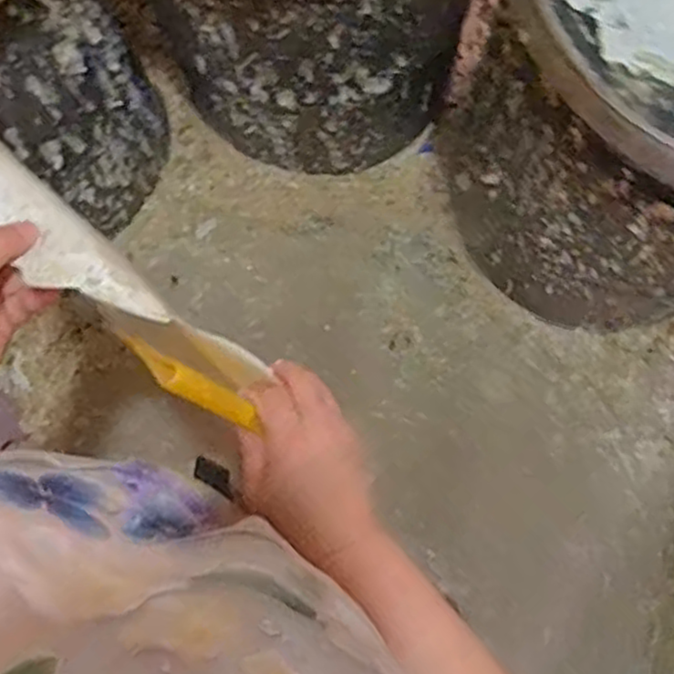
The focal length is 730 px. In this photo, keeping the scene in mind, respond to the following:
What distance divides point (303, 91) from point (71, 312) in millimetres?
604

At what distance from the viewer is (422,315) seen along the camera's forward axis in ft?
4.609

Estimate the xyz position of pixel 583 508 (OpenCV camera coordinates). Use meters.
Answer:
(0.470, 0.321, 1.386)

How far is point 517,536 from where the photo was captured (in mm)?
1424

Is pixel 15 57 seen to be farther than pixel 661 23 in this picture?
Yes

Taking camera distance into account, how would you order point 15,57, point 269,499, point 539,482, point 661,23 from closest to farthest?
1. point 269,499
2. point 661,23
3. point 15,57
4. point 539,482

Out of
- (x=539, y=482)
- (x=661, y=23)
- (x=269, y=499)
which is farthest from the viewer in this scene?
(x=539, y=482)

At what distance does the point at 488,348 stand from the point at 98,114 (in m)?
0.821

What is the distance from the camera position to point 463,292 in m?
1.383

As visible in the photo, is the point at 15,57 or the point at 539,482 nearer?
the point at 15,57

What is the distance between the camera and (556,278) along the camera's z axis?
1.154 metres

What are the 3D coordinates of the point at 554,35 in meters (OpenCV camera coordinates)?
(0.217, -0.302, 0.700)

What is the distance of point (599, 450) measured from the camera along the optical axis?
1390 mm

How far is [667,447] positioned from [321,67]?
91.8cm

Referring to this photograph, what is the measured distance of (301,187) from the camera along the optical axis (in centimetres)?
142.1

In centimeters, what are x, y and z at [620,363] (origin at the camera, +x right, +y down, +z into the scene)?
(54.1, 4.6, 136.8)

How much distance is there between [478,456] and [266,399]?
105.6cm

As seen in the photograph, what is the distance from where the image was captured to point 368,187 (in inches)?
55.98

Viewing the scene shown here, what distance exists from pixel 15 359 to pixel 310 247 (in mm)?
580

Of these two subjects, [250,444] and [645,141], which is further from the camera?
[645,141]

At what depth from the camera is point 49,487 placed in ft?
1.277

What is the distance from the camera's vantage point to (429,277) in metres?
1.402

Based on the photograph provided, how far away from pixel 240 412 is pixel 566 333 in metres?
1.060
